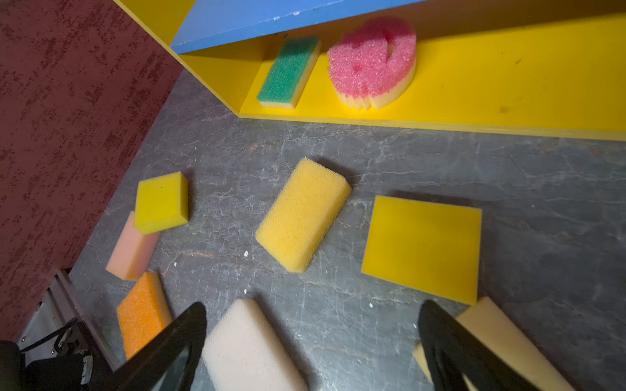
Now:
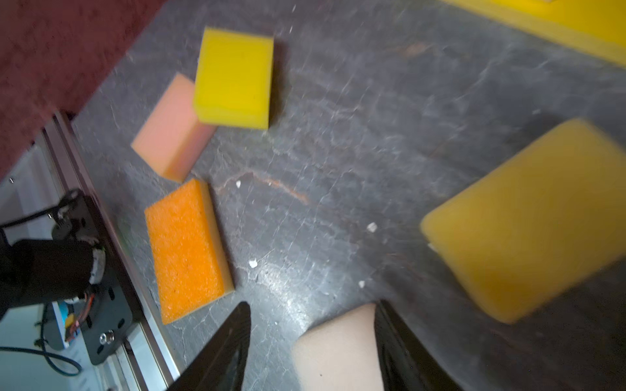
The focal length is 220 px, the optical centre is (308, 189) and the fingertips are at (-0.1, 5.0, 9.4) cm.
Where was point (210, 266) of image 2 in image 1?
[157, 324]
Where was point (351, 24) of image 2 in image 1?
[223, 146]
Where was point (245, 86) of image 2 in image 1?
[165, 203]
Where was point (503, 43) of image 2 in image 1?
[287, 130]
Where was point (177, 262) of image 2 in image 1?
[137, 333]
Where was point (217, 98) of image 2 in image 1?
[149, 216]
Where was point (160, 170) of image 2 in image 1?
[123, 276]
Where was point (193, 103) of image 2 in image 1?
[135, 224]
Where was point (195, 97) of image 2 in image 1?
[136, 220]
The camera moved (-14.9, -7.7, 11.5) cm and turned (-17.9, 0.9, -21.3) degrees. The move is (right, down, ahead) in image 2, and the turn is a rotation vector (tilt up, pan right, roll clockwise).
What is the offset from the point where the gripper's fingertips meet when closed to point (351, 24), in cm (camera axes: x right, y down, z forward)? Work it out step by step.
In image 1: (223, 146)
Lens distortion: small
Corrected for the turn = (223, 146) rotated by (17.9, -0.9, 21.3) degrees = (245, 33)
Shift in x = 245 - 351 = -106 px
Pixels from centre = 245 - 308 = -63 px
Depth = (focal length × move right - pixels from centre × move ahead) / shift = (220 × (-14.9) - (-63) × 11.5) / (-106) = (-3278 - (-724.5)) / (-106) = -2553.5 / (-106) = 24.1 cm
Right of the camera ≈ 4.8 cm
Down from the camera ≈ -16.9 cm
From the fingertips = (right, down, depth) - fingertips = (4.8, -16.9, 24.1) - (-0.1, 5.0, 9.4) = (4.9, -21.9, 14.7) cm
If I closed now, would that point be between the fingertips? no
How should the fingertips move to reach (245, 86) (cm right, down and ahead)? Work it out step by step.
In image 1: (165, 203)
Lens distortion: small
Corrected for the turn = (165, 203) rotated by (17.9, -0.9, 21.3) degrees = (168, 75)
Shift in x = 168 - 245 = -77 px
Pixels from centre = 168 - 308 = -140 px
Depth = (focal length × move right - pixels from centre × move ahead) / shift = (220 × (-14.9) - (-140) × 11.5) / (-77) = (-3278 - (-1610)) / (-77) = -1668 / (-77) = 21.7 cm
Right of the camera ≈ -6.2 cm
Down from the camera ≈ -9.5 cm
From the fingertips = (right, down, depth) - fingertips = (-6.2, -9.5, 21.7) - (-0.1, 5.0, 9.4) = (-6.1, -14.5, 12.3) cm
If I closed now, would that point be between the fingertips? no
